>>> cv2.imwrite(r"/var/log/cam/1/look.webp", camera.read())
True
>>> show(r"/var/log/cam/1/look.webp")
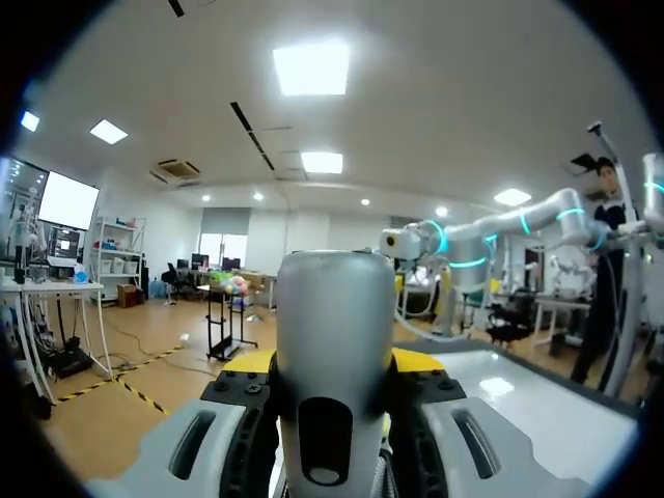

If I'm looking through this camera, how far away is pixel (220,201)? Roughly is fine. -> 466 cm.
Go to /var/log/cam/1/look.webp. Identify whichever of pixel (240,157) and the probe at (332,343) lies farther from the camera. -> Pixel (240,157).
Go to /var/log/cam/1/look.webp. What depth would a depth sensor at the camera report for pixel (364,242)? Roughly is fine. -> 508 cm.
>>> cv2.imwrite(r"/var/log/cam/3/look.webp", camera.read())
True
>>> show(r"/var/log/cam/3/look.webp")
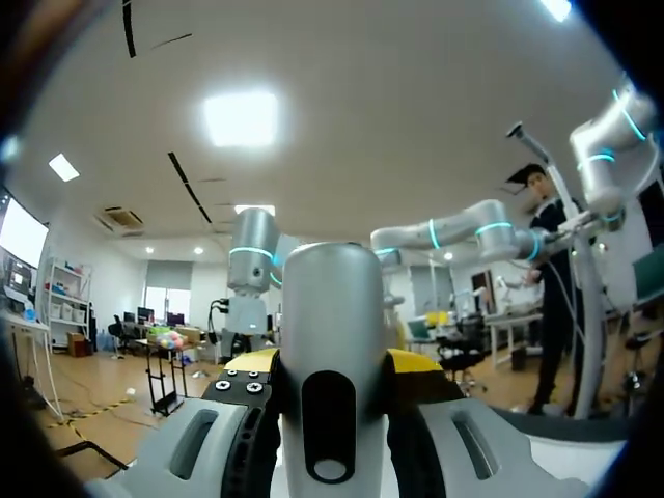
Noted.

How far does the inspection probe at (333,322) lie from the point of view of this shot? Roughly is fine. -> 8 cm.
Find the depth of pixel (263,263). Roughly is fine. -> 44 cm.
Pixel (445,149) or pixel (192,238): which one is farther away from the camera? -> Pixel (192,238).
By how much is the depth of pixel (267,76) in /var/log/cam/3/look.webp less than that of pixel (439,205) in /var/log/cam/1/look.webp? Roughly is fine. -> 318 cm.
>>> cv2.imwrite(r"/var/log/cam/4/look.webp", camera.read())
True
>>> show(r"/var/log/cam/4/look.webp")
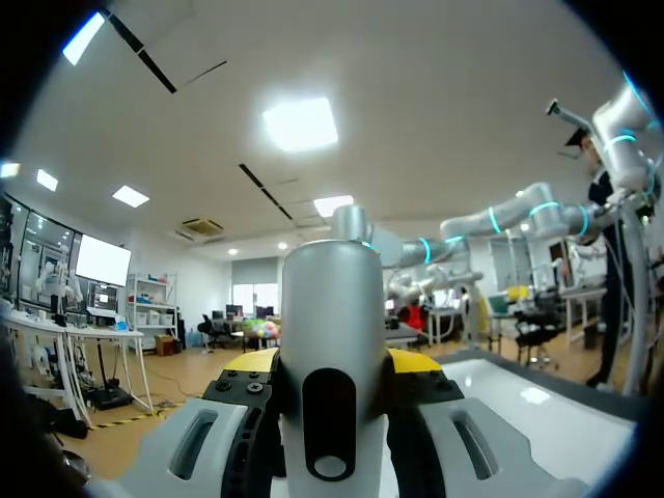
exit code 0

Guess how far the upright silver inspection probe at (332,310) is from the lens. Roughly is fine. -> 9 cm.
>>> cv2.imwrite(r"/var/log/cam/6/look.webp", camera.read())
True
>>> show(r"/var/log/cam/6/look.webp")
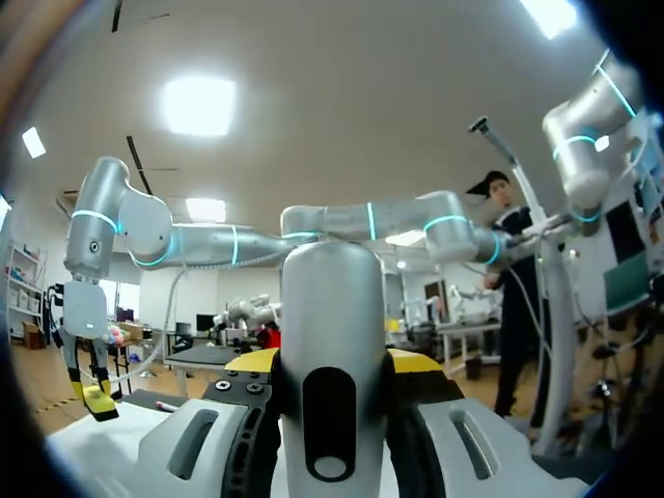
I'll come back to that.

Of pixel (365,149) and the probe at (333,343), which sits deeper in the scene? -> Pixel (365,149).
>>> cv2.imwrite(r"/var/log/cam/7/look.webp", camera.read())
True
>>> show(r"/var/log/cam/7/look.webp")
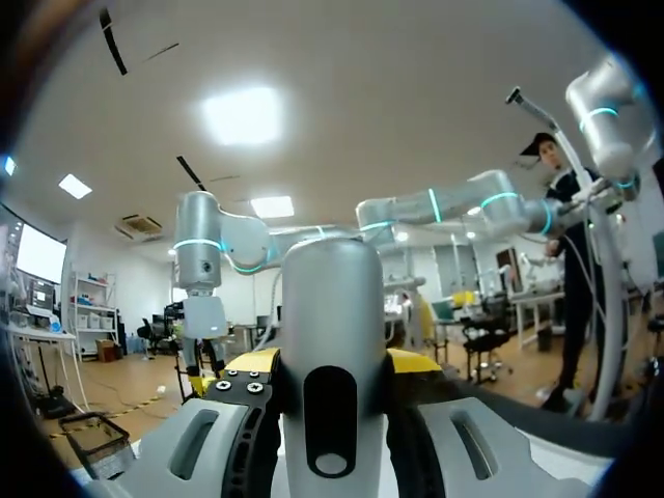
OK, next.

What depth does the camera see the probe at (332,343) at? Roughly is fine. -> 8 cm.
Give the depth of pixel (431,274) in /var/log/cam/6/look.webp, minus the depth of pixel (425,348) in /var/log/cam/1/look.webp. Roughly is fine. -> 448 cm.
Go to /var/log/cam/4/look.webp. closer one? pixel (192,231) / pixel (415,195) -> Pixel (415,195).
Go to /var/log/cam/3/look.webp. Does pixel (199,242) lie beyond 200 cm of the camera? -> Yes.
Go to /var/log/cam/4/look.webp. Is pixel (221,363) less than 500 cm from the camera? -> Yes.
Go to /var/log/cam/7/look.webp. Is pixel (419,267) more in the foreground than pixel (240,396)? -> No.
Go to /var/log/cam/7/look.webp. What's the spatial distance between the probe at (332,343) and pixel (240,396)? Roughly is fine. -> 4 cm.
